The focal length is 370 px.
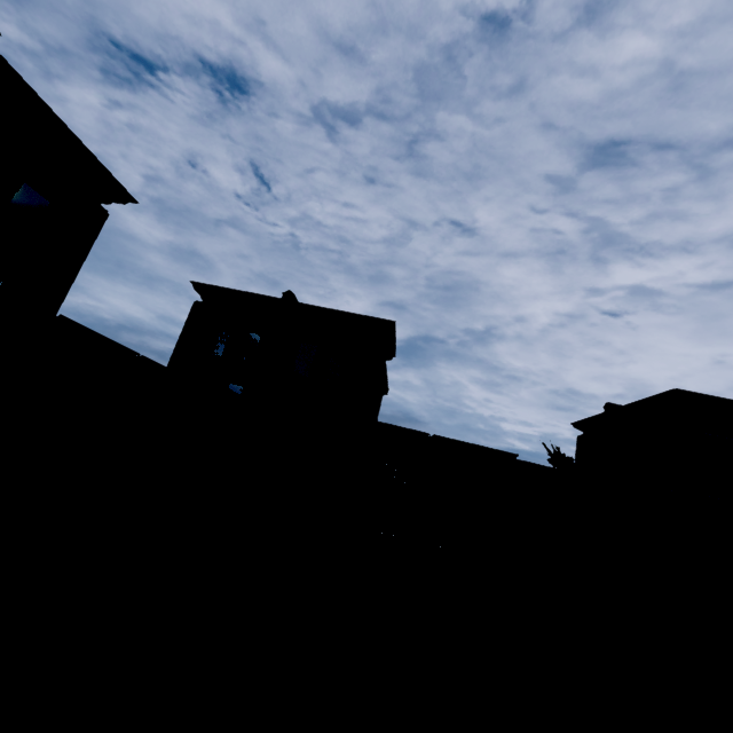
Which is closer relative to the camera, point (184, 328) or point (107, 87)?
point (184, 328)

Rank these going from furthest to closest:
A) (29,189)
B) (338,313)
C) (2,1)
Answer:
1. (2,1)
2. (338,313)
3. (29,189)

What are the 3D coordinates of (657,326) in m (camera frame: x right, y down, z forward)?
(62.73, -8.50, 78.88)

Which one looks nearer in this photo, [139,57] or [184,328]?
[184,328]

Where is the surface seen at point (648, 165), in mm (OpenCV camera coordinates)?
(59170, -42127, 76812)

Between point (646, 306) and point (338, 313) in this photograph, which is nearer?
point (338, 313)

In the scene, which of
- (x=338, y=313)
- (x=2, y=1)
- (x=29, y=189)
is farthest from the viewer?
(x=2, y=1)

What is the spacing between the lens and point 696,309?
76125 mm

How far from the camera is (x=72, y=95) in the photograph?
76.7 meters

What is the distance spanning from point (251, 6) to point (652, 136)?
290 ft

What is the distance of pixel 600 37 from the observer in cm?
7406

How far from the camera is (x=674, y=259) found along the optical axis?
77375 millimetres

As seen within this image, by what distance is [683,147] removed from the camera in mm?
74125

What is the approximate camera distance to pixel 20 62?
7244 centimetres

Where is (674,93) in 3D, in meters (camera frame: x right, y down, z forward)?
(61.04, -54.22, 72.75)

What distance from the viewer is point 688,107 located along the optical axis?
237 ft

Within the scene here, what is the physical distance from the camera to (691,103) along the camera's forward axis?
237 ft

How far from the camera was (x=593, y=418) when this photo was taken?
85.9 feet

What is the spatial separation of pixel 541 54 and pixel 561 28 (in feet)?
17.0

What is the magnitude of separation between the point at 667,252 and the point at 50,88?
13274 centimetres

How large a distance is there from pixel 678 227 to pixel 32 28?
136m

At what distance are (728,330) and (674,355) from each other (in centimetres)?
997

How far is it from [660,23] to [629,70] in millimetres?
7821
